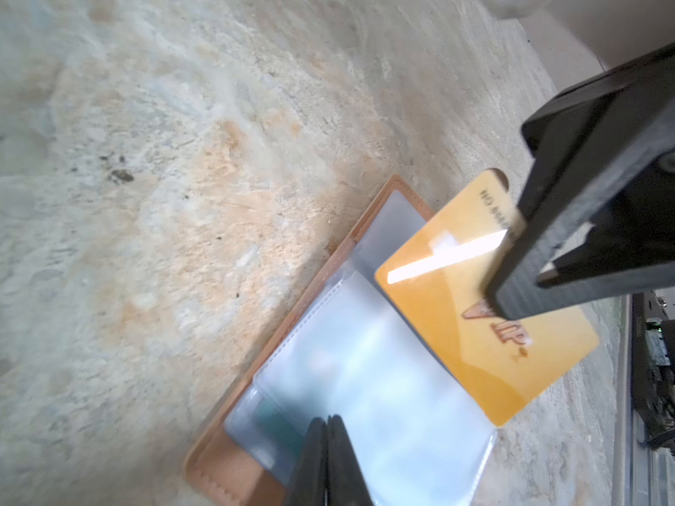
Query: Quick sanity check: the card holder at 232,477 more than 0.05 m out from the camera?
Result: Yep
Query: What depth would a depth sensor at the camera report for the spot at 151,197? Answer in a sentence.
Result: It's about 0.097 m away.
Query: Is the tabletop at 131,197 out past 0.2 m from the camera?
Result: Nope
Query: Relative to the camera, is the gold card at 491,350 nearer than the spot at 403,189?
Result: Yep
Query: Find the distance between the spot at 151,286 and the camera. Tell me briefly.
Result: 0.088 m from the camera.
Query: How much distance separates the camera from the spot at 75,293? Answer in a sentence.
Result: Its depth is about 0.077 m.
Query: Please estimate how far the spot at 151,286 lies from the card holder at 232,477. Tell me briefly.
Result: Estimated: 0.062 m.
